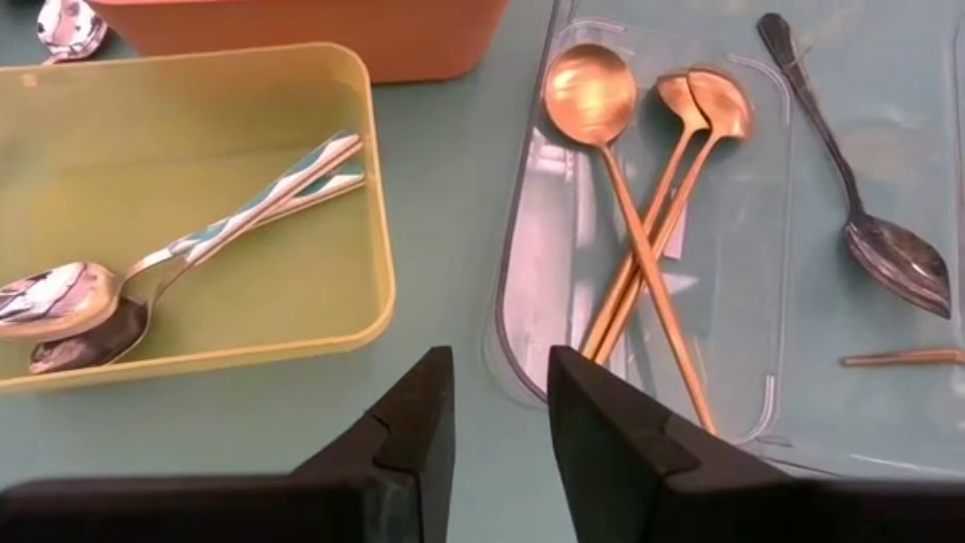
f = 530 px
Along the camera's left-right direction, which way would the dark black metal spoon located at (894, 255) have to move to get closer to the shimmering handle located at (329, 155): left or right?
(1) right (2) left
(2) left

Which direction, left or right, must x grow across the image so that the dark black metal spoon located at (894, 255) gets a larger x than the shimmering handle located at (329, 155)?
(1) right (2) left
(1) right

